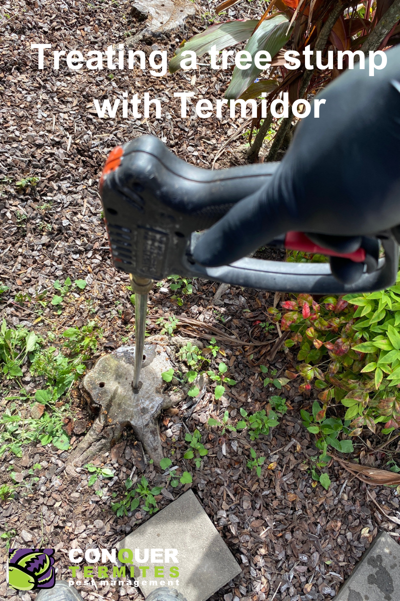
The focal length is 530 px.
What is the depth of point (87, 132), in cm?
213.6
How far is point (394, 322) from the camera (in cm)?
152.1
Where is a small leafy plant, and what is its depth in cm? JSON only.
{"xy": [136, 501], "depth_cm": 167.4}
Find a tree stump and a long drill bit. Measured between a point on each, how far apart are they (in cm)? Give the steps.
Tree stump: pixel (129, 400), depth ~ 170.2 cm
Long drill bit: pixel (140, 321), depth ~ 134.5 cm
Offset across the image ~ 27.6 cm
Depth offset = 170.2 - 134.5 = 35.7 cm
Total distance = sqrt(offset across the image**2 + depth offset**2) = sqrt(27.6**2 + 35.7**2) = 45.1 cm
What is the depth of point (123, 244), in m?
1.033
